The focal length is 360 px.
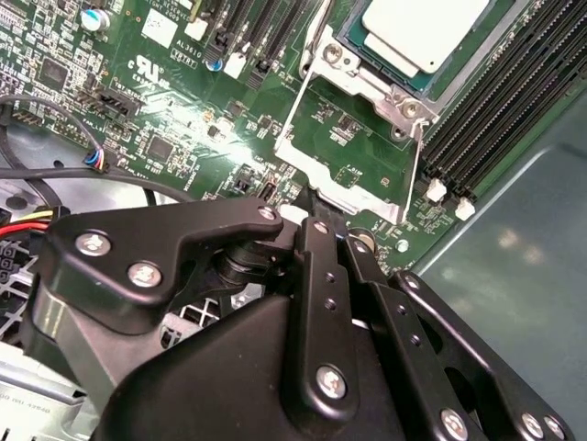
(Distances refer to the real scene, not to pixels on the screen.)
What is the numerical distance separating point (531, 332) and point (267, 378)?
128mm

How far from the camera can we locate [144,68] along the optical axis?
0.171 metres

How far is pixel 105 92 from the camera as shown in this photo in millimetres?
167

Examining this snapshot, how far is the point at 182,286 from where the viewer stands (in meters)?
0.099

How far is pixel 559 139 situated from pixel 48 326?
0.710 ft

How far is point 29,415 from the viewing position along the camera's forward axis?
0.548 ft

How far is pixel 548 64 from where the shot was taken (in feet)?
0.550

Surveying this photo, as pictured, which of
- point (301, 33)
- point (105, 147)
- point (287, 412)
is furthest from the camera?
point (105, 147)

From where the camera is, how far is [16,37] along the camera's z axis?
6.46 inches

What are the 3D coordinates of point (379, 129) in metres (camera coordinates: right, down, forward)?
(0.044, -0.045, 0.185)

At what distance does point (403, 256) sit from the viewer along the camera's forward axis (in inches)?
8.75

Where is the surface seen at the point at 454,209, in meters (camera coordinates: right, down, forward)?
(0.086, -0.005, 0.192)

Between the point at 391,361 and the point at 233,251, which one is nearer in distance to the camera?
the point at 391,361

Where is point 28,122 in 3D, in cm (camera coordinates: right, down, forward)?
(-13.2, -4.8, 18.0)

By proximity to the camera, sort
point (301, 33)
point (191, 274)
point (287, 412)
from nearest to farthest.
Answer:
point (287, 412), point (191, 274), point (301, 33)

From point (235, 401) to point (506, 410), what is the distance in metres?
0.066

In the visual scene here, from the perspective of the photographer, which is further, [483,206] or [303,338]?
[483,206]

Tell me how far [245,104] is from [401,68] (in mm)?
75

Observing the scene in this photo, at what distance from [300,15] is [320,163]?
0.070 m

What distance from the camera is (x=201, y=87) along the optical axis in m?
0.175

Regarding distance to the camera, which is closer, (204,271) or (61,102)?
(204,271)

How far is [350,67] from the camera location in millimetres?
166

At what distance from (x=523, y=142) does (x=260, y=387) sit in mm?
188
